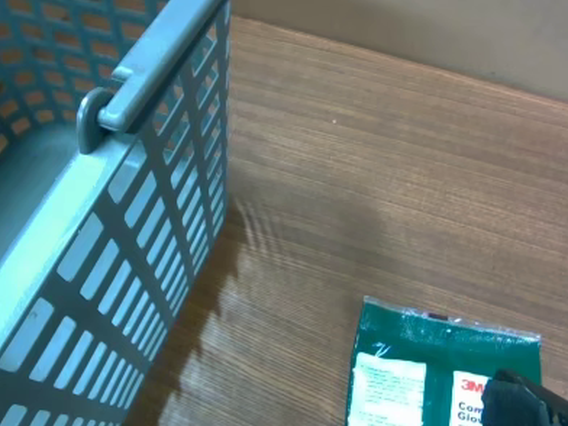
Question: What's the camera depth reading for point (460, 55) in cm? Answer in a sentence.
Answer: From the viewpoint of this photo, point (460, 55) is 51.9 centimetres away.

Question: Along the viewing direction, how far away is point (220, 418) in cm? Answer in a sentence.
Answer: The photo places point (220, 418) at a depth of 35.8 centimetres.

Question: What distance is there between point (235, 105) and point (460, 55) in cm? Answer in a sentence.
Answer: Measured in 3D, the distance from point (235, 105) to point (460, 55) is 24.2 centimetres.

